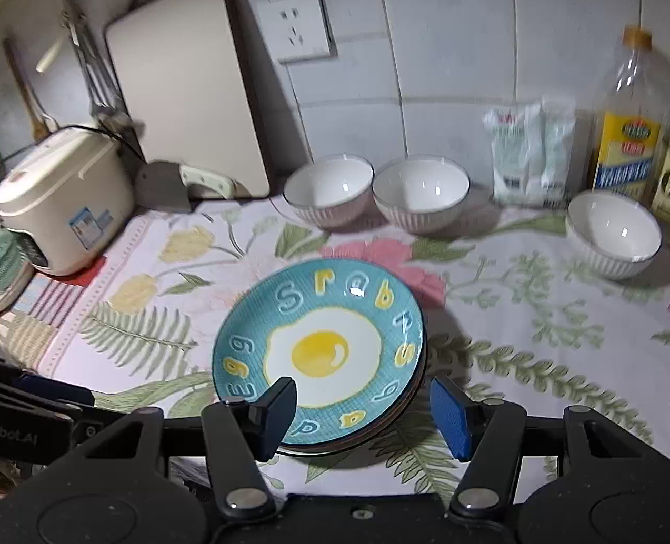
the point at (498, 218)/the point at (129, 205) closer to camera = point at (498, 218)
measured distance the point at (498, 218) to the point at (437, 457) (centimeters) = 30.9
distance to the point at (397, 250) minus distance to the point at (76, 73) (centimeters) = -11.6
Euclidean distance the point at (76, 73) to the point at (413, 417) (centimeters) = 82.8
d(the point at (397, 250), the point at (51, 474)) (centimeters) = 43.4
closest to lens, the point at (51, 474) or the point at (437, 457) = point at (51, 474)
